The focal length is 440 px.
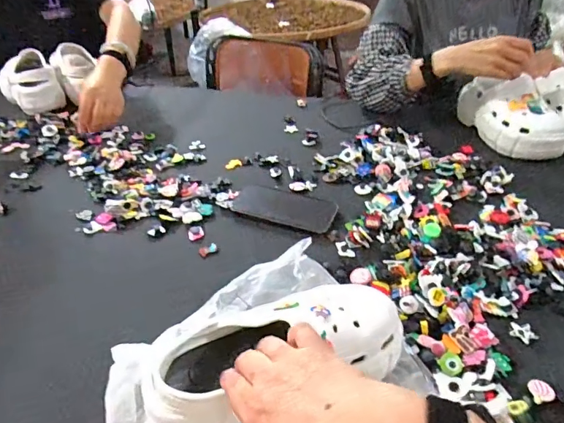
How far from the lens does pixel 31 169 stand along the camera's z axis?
0.814 meters

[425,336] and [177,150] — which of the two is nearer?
[425,336]

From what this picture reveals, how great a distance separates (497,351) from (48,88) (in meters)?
1.018

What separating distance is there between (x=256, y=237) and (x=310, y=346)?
1.103 feet

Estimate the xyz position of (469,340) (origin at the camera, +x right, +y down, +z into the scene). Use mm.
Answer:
(205, 141, 475)

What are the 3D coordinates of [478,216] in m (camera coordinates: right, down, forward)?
(0.304, 0.008, 0.673)

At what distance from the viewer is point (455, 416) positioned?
23.8 cm

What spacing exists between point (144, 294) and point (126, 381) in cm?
16.7

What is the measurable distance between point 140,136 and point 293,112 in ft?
1.145

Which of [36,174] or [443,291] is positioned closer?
[443,291]

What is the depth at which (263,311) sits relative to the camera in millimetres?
422

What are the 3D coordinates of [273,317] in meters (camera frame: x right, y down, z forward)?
(-0.008, 0.098, 0.402)

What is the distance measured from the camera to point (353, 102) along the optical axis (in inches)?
39.62

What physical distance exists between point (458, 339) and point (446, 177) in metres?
0.364

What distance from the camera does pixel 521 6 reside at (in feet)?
3.283

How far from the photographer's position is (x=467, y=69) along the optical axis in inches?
31.49

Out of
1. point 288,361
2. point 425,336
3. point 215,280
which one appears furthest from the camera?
point 215,280

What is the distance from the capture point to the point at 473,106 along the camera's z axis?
949mm

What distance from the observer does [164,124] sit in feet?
3.150

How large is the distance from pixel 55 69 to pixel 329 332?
3.188ft

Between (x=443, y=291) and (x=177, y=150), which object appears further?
(x=177, y=150)

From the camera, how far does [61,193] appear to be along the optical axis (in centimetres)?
74.1

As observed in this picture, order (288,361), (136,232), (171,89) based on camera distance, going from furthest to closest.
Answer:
(171,89) > (136,232) > (288,361)
